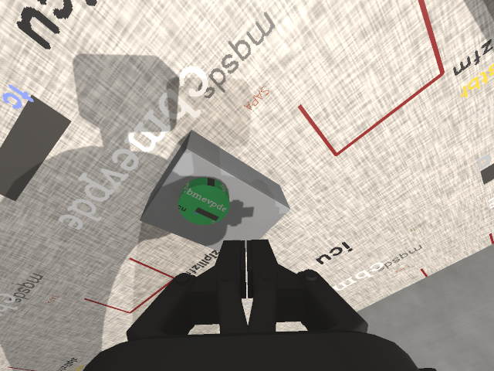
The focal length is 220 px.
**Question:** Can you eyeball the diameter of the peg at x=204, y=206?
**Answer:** about 3.1 centimetres

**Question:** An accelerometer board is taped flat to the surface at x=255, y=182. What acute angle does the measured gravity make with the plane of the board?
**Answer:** about 0°

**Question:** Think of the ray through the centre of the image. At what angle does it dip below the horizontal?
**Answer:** about 56°

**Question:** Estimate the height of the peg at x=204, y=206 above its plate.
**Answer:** about 0.8 centimetres

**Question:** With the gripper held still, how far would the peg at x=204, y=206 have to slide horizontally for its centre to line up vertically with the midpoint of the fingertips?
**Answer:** about 2.2 centimetres

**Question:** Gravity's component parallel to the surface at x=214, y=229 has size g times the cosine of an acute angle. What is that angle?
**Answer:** about 90°

